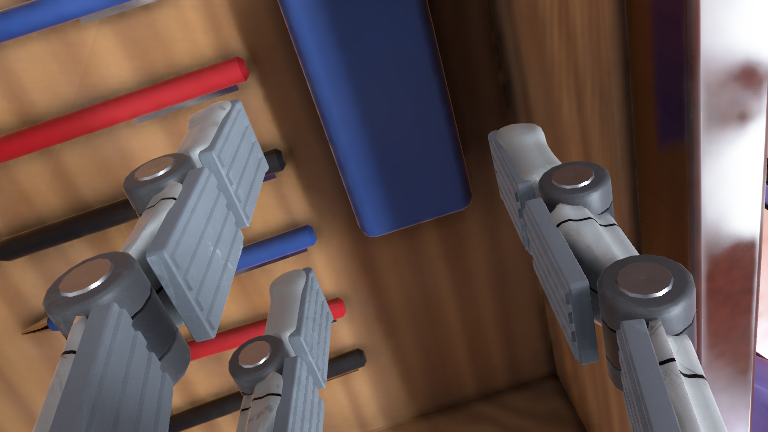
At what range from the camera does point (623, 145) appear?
160mm

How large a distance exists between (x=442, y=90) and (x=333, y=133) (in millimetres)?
42

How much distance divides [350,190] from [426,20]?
0.226 ft

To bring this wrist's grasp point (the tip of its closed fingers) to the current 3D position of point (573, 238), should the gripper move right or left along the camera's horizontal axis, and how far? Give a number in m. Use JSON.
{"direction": "right", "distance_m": 0.033}

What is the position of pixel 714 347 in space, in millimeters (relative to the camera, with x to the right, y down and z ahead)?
(88, 35, 166)

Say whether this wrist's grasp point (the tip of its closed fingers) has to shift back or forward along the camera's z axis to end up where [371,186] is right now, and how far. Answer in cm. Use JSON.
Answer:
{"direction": "forward", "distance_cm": 8.5}

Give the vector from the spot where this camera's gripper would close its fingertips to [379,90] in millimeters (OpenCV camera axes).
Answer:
(-4, -48, 66)

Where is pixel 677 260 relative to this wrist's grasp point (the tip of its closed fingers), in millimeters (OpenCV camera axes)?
(72, 8, 5)

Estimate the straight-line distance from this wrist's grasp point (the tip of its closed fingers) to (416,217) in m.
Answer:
0.095

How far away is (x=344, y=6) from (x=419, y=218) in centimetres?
8.7

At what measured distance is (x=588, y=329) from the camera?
0.367ft

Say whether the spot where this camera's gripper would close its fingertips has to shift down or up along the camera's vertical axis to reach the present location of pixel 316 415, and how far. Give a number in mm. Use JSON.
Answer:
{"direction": "down", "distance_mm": 45}

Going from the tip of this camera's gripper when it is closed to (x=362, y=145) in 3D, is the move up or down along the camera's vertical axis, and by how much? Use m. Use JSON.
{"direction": "up", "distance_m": 0.030}

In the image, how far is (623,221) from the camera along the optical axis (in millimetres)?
174

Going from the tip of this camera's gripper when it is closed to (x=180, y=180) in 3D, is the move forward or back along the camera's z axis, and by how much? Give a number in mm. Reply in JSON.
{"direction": "back", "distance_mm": 30}

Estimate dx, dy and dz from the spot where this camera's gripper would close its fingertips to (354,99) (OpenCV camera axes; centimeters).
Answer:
(-1.3, -4.5, 6.6)

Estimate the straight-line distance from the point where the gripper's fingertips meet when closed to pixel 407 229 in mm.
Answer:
135

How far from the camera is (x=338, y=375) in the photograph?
0.317 m

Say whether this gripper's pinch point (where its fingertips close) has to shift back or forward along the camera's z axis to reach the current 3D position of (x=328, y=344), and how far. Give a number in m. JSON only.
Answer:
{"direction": "forward", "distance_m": 0.024}

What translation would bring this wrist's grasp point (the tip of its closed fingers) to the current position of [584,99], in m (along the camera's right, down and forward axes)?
(0.052, -0.036, 0.017)
